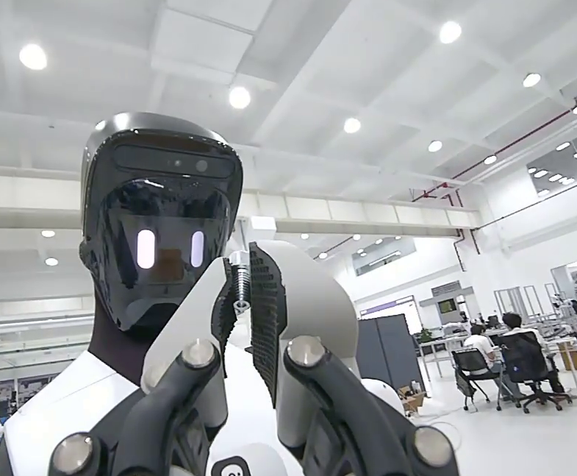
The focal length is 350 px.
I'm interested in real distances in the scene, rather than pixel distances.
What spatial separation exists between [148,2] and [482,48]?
3747 millimetres

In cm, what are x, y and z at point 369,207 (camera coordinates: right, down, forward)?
(135.2, -52.1, 635.8)

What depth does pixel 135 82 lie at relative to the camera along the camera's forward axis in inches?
148.09

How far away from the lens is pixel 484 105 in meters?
5.275

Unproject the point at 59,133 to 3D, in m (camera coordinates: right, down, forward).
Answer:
(-2.625, -1.182, 3.946)

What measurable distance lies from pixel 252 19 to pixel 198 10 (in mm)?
519

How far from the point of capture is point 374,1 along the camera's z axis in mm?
3558

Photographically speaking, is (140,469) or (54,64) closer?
(140,469)

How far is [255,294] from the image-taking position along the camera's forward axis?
11.9 cm

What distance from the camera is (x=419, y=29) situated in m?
3.986

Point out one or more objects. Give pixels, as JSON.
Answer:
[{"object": "small metal screw", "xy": [240, 285]}]

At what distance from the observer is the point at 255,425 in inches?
11.39

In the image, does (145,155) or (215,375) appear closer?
(215,375)

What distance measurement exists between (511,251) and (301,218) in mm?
4109

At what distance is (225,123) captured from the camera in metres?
4.549

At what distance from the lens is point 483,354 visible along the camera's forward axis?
3.027 meters

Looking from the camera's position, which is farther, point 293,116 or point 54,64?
point 293,116

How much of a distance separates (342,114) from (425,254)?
122.30 inches
